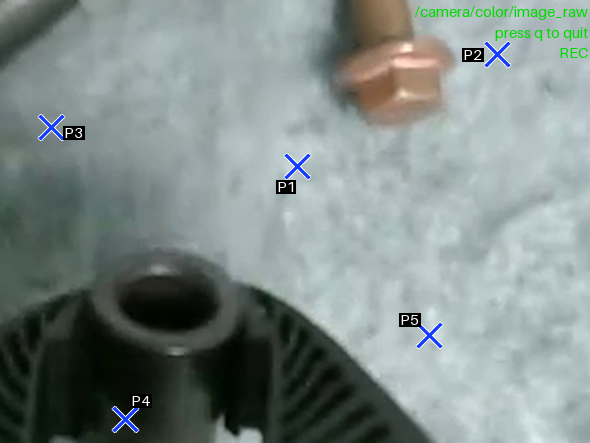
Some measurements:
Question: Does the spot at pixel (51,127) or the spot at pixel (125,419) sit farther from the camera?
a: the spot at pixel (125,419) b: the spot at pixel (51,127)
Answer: b

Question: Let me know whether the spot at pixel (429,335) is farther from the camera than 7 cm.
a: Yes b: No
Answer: a

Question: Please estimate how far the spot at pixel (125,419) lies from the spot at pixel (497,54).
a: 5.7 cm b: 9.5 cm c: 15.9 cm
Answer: b

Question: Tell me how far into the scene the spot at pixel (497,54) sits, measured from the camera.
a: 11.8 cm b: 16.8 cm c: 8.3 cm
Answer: b

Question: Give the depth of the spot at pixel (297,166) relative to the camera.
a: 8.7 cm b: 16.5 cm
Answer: b

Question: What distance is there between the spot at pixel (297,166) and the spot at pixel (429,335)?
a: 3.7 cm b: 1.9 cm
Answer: a

